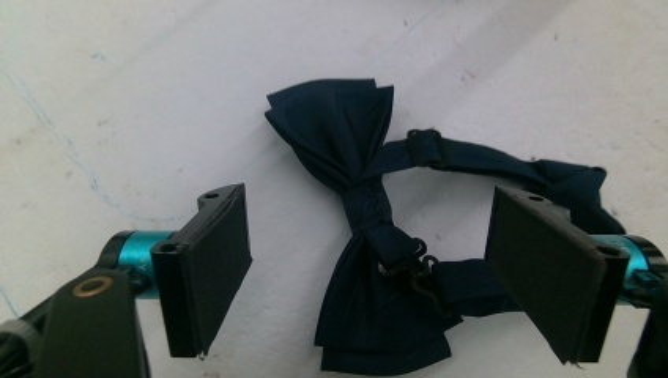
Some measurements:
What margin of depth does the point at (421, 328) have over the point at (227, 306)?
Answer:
about 0.036 metres
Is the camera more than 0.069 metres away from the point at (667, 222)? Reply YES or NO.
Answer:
YES
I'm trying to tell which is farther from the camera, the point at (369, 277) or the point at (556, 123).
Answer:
the point at (556, 123)
